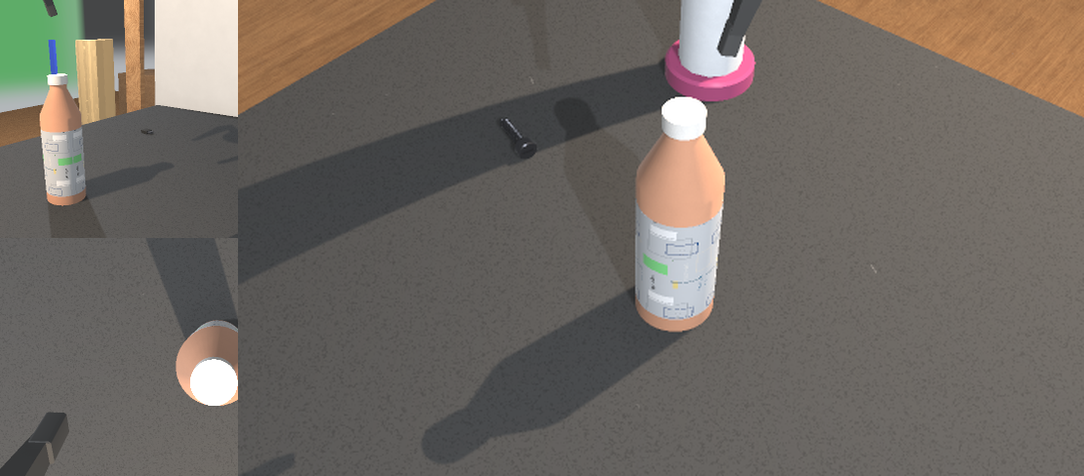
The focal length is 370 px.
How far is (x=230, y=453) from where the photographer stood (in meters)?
0.431

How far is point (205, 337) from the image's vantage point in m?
0.272

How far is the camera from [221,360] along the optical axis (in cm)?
22.8

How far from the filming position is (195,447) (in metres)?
0.442

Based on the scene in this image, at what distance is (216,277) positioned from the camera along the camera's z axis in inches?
16.06

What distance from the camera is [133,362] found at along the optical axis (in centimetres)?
44.8

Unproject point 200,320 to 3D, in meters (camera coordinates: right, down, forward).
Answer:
(0.093, -0.042, 0.419)

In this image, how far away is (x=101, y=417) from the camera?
468mm

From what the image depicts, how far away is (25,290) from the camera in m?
0.471

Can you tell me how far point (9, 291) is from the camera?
47.6 cm

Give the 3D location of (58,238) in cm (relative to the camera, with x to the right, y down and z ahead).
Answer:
(-6.6, -13.5, 45.1)
